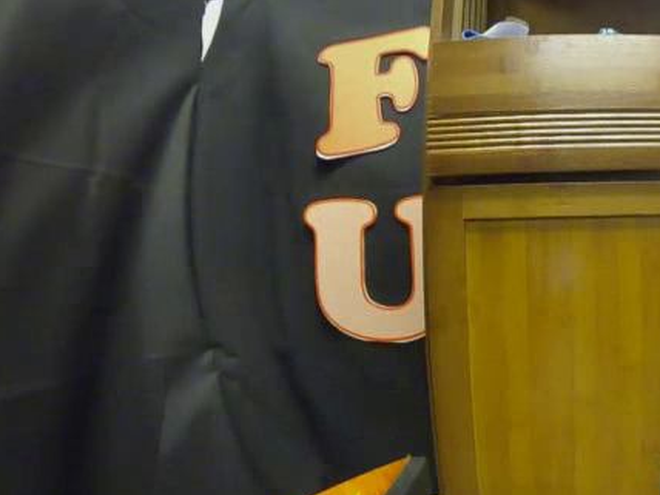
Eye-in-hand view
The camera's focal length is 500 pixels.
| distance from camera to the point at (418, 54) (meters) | 0.972 |
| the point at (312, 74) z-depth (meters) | 1.076 |
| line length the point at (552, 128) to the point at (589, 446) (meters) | 0.318 |
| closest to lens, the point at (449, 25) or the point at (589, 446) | point at (589, 446) |
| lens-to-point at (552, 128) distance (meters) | 0.363 |
